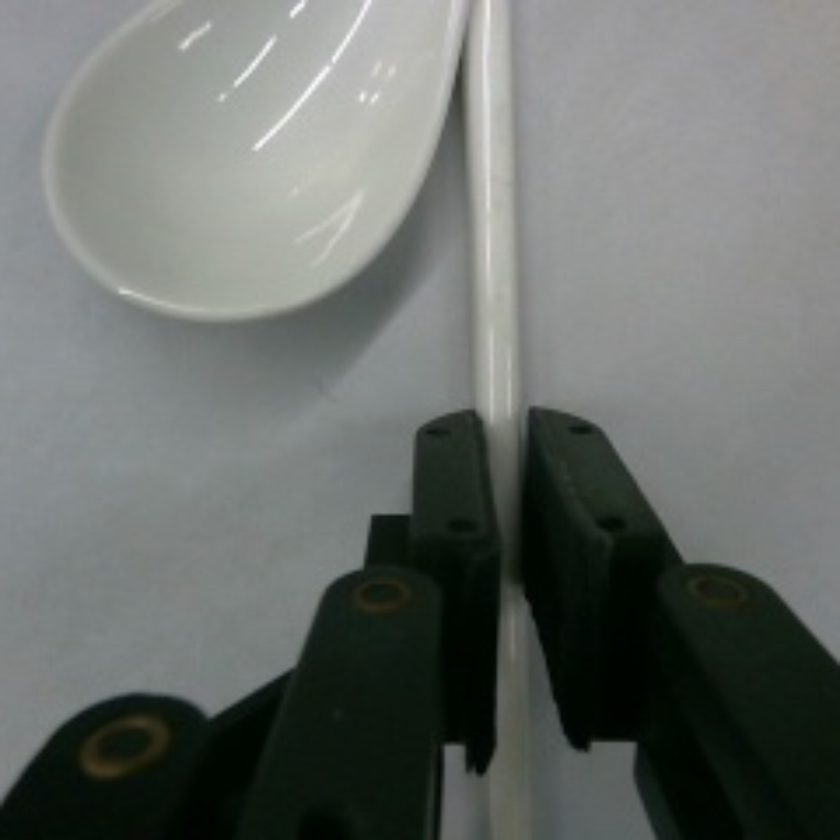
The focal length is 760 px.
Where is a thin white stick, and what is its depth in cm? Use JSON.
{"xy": [488, 50], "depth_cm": 10.8}
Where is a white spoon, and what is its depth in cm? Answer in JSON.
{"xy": [246, 120], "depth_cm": 10.3}
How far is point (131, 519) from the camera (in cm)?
10.8
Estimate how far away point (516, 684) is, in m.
0.098
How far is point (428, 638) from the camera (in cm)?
6.1
